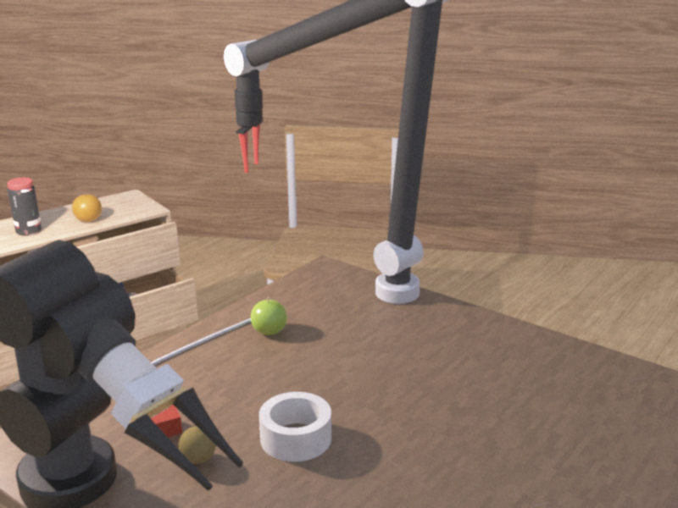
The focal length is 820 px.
(1) Can you tell if the ball seen at x=196, y=445 is more than 0.54 metres away from the camera? Yes or no?
Solution: Yes
(2) Need depth of pixel x=261, y=439 from the camera. Measure in meters. No need to be exact.
Solution: 1.2
(3) How far is pixel x=552, y=434 from me, looking through this camera? Measure in meters. No need to be exact.
Solution: 1.3
(4) Need depth of pixel x=39, y=222 from the camera. Measure in meters. No need to be exact.
Solution: 2.3
(5) Estimate how far from the lens pixel x=7, y=251 is. Measure in meters. No need to be exact.
Solution: 2.2
